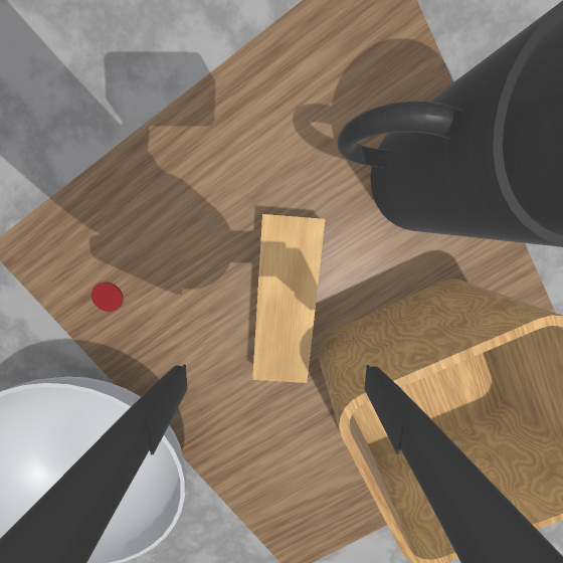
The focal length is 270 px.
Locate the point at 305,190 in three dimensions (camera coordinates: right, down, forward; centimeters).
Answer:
(1.7, -6.5, 19.4)

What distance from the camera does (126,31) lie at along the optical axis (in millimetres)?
171

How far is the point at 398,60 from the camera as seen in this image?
6.95 inches

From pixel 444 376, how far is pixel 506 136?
0.179 metres

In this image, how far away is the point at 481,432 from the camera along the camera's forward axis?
0.743 ft

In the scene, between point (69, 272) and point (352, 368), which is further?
point (69, 272)

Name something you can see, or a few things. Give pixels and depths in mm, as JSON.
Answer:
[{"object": "bin", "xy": [463, 399], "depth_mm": 233}, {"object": "mug", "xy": [471, 147], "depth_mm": 94}, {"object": "bowl", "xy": [61, 437], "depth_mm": 233}, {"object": "block", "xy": [287, 297], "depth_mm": 191}, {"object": "coin", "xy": [107, 297], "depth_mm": 207}]

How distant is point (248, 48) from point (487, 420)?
0.337m

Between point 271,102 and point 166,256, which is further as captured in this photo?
point 166,256

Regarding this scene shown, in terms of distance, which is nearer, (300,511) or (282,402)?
(282,402)

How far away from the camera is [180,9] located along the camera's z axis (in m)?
0.169

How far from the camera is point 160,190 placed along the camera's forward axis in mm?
192

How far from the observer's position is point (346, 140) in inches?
4.97

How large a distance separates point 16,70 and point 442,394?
389mm

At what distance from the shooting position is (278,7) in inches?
6.66

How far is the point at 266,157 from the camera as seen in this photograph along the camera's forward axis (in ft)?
0.618

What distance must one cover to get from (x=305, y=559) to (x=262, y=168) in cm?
37.5

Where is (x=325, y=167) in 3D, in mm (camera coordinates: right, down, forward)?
(31, -80, 191)
